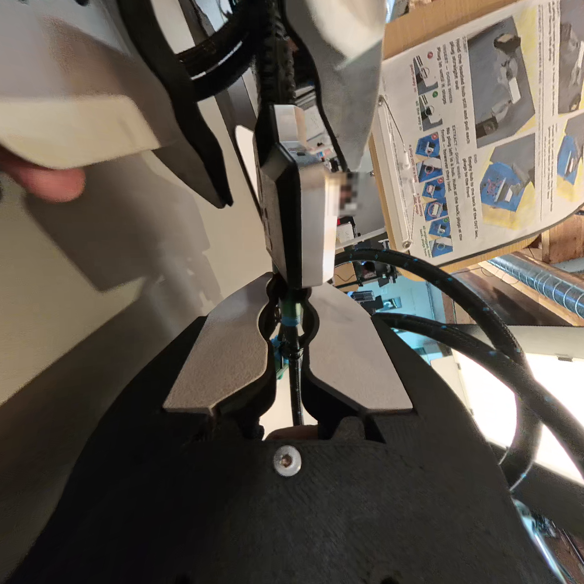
Point (x=36, y=323) is at a depth of 80 millimetres.
Between point (x=26, y=222) and point (x=579, y=234), the more distant from the lens is point (x=579, y=234).
In the depth comparison of point (x=502, y=293) and point (x=157, y=49), the closer one is point (x=157, y=49).
Point (x=26, y=222) lies at a distance from point (x=291, y=267) of about 92 millimetres.
The distance between the camera and point (x=81, y=311) comes out to 93 millimetres.
